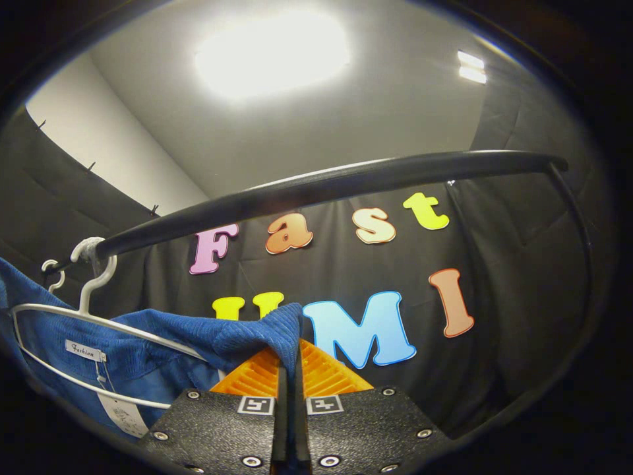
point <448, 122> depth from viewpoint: 173.9 cm
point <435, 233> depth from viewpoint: 82.4 cm
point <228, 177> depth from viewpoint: 258.1 cm
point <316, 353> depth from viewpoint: 11.3 cm
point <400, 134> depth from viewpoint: 202.2 cm
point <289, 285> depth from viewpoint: 79.3 cm
